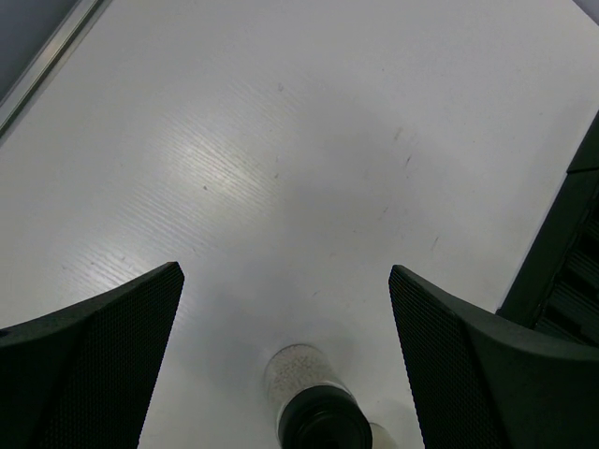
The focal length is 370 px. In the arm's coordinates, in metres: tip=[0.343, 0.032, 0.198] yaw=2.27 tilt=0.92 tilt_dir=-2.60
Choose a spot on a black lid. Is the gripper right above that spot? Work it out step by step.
Black lid: at (323, 418)
Spot straight below the gripper: (250, 250)
Error right in the picture ≈ 0.041 m
Error up in the picture ≈ -0.105 m
Picture right, in the arm's axes = (cos(yaw), sin(yaw)) = (cos(2.27), sin(2.27)) = (-0.644, 0.765)
Picture up, in the arm's axes = (-sin(yaw), cos(yaw)) = (-0.765, -0.644)
Move = error right × picture right + error up × picture up = 0.041 × (-0.644, 0.765) + (-0.105) × (-0.765, -0.644) = (0.054, 0.099) m
Target = tip + move = (0.343, 0.032) + (0.054, 0.099) = (0.397, 0.131) m
Length of the move = √(0.054² + 0.099²) = 0.113 m
Lined up (within 0.02 m)? 0.113 ≥ 0.02, so no
